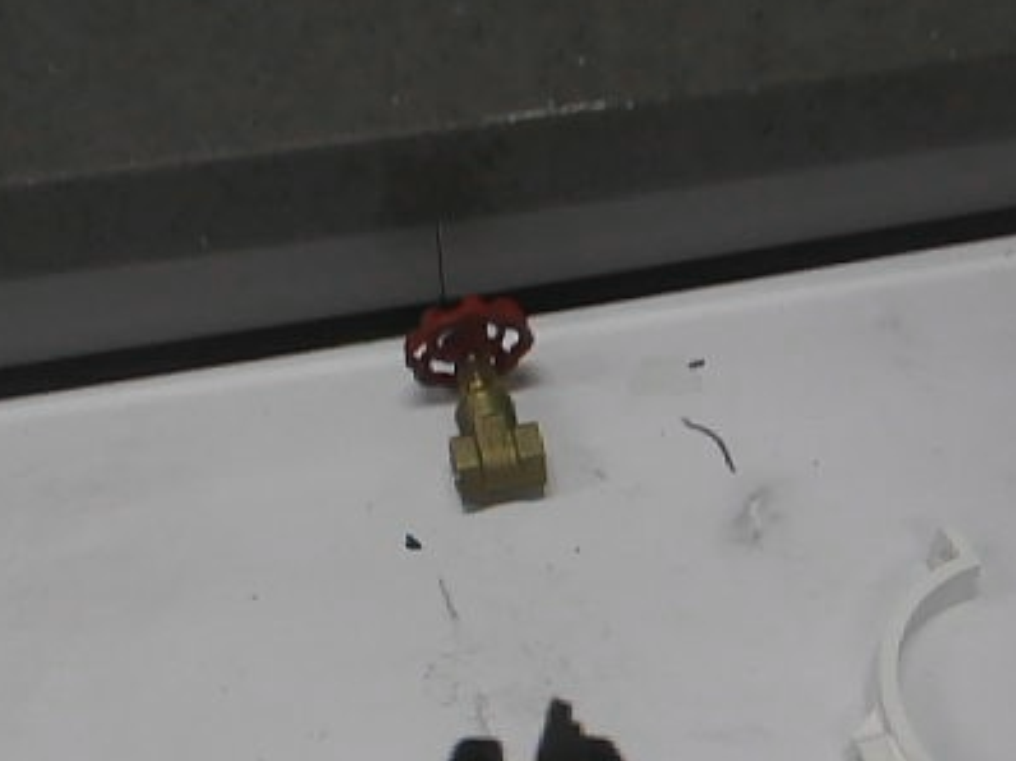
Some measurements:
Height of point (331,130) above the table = 3.8 inches
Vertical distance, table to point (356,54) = 3.9 inches
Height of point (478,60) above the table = 3.9 inches
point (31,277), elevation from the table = 2.1 inches
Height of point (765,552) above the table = 0.0 inches
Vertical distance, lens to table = 13.9 inches
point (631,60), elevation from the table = 3.9 inches
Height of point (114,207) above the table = 3.2 inches
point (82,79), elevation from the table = 3.9 inches
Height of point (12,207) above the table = 3.4 inches
